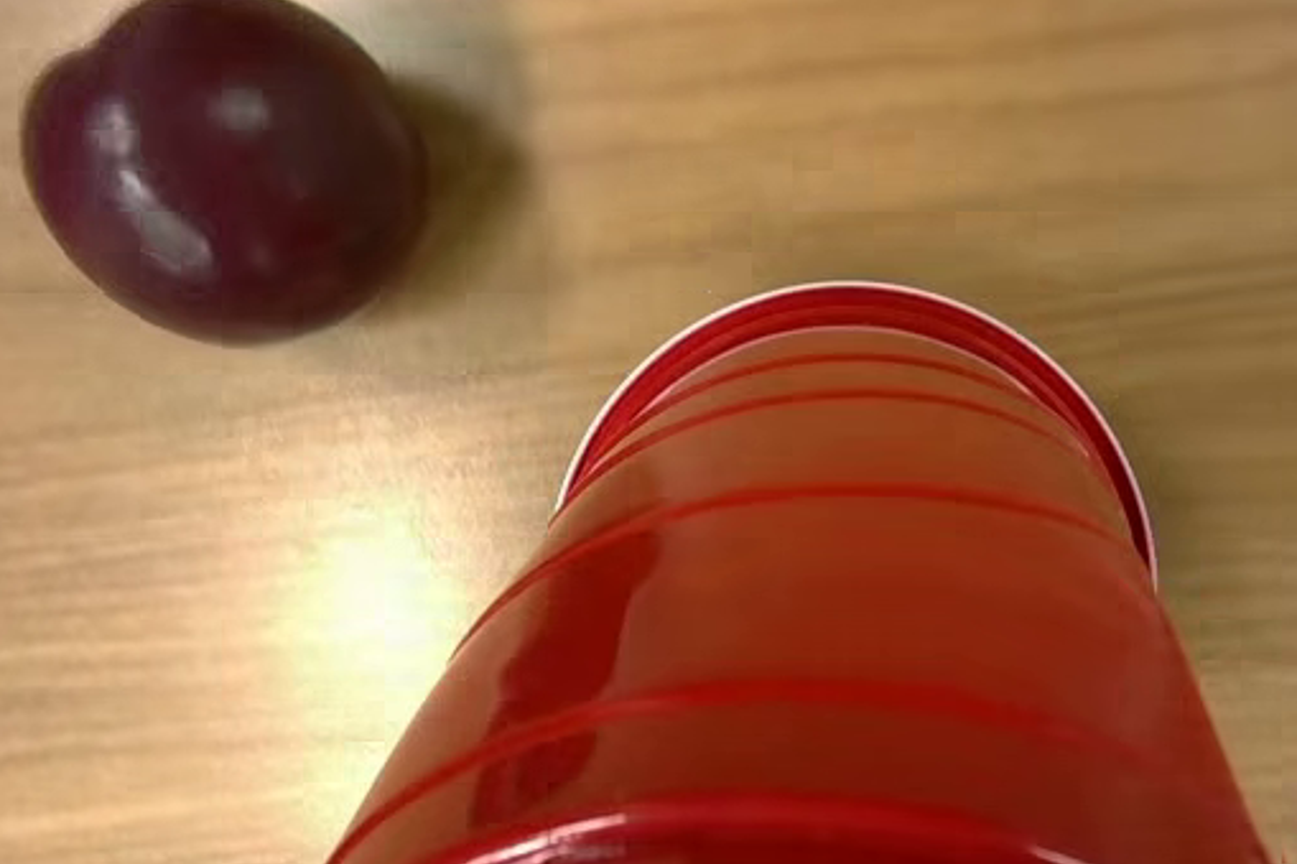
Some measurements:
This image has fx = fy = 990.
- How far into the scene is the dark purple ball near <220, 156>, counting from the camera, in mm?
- 135 millimeters
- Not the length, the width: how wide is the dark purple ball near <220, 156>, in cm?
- 5.3 centimeters
